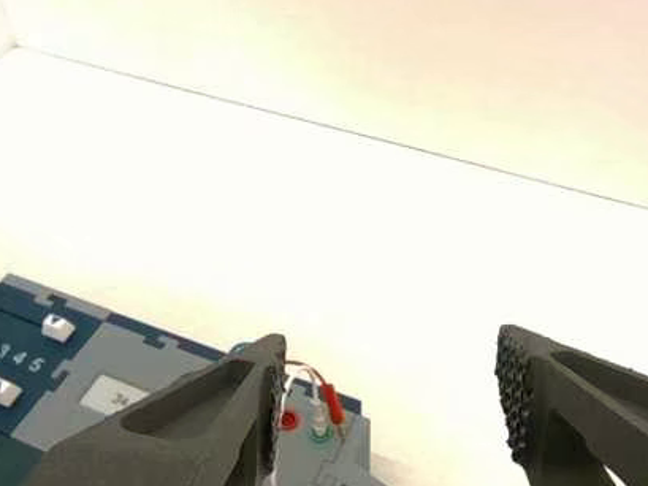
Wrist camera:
Between pixel 358,212 and pixel 70,26, the object deeper in the scene is pixel 70,26.
Pixel 449,415 and pixel 99,7 differ in depth, and the closer of them is pixel 449,415.
Comparing how far pixel 472,406 and pixel 561,117 are from the camera, the farther is pixel 561,117.
Pixel 566,171 has a depth from the camera of 693 millimeters.
The actual distance between pixel 561,117 and pixel 70,26 is close to 625 millimeters.
